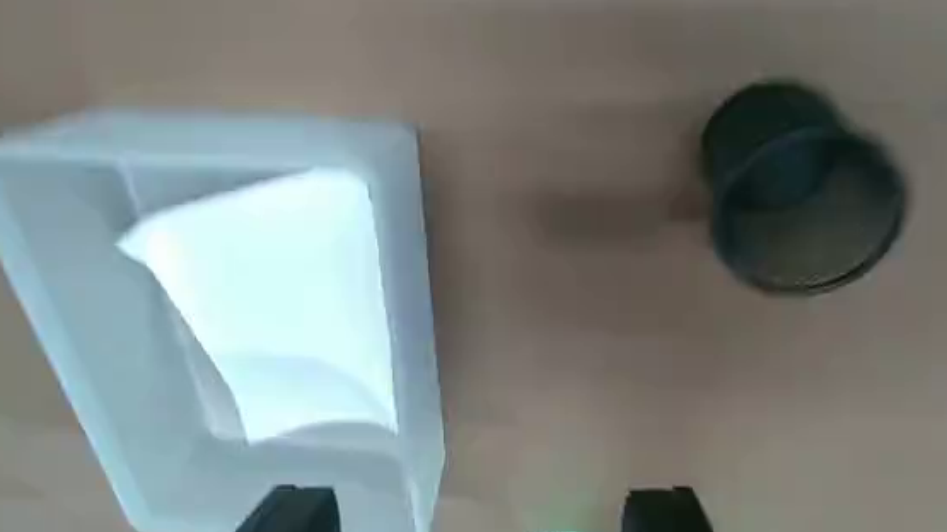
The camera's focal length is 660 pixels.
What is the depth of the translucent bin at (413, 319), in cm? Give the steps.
Physical size ≈ 25.5 cm
Opposite edges: (38, 341), (434, 341)
Size in pixels = 434 - 38 = 396 px
Depth = focal length · physical size / size in pixels = 660 · 25.5 / 396 = 42.5 cm
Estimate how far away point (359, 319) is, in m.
0.50
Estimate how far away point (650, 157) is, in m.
0.41
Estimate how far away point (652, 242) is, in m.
0.44
